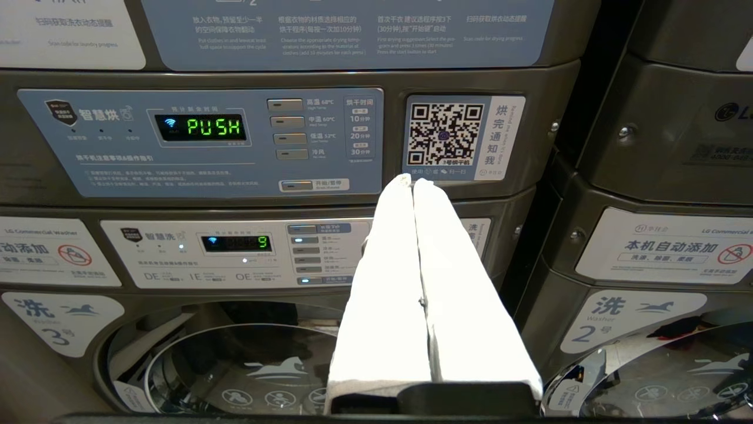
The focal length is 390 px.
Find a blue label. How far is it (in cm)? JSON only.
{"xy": [239, 34], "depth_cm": 26.9}
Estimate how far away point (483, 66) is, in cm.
29.8
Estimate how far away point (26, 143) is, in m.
0.327
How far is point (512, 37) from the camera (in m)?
0.286
